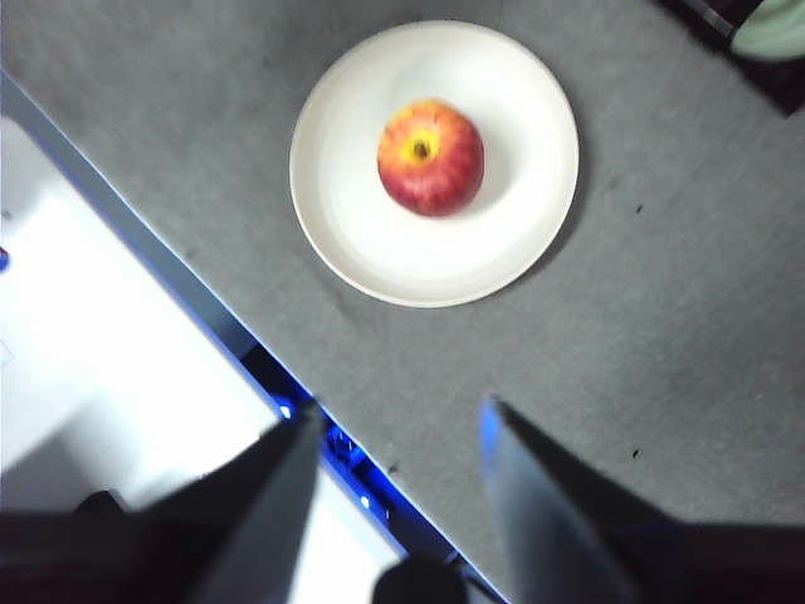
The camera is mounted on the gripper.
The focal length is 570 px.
Depth to the apple at pixel (x=432, y=147), please. Report lengths in cm. Answer in a sentence.
It's roughly 35.5 cm from the lens.
Judging by the image, how wide do you think the apple at pixel (x=432, y=147) is (cm)? Answer in a sentence.
I'd put it at 6.8 cm.
Could you work out the distance between the apple at pixel (x=432, y=147) and the plate at pixel (x=409, y=258) (cm)? Tell me briefly.
Close to 8.4 cm.
